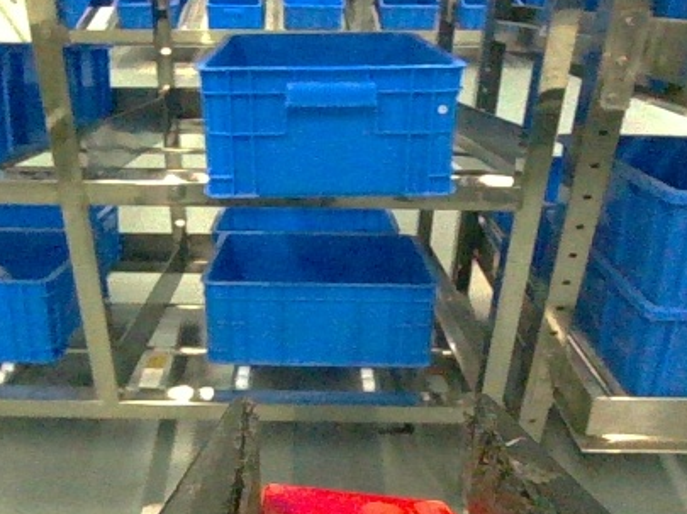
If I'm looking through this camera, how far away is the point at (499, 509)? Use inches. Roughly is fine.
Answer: about 3 inches
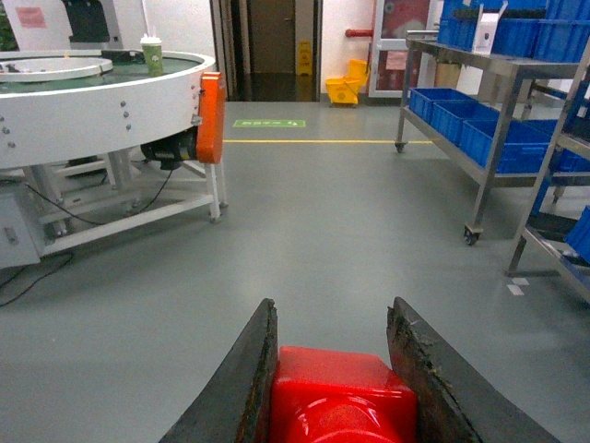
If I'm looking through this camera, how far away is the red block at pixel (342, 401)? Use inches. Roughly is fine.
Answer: about 3 inches
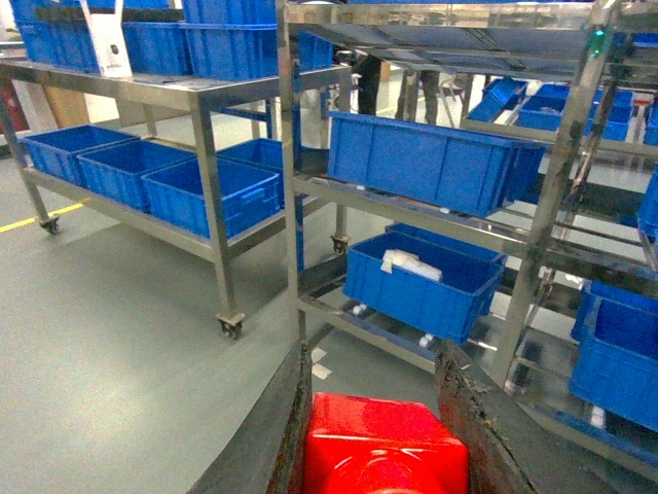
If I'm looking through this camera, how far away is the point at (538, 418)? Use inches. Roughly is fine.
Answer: about 39 inches
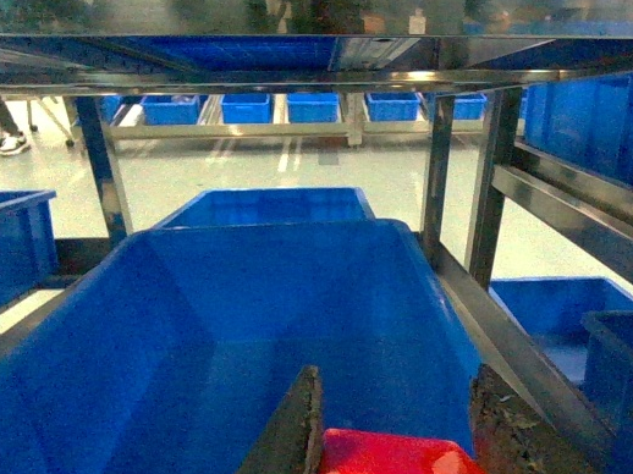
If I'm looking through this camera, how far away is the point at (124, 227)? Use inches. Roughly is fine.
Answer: about 41 inches
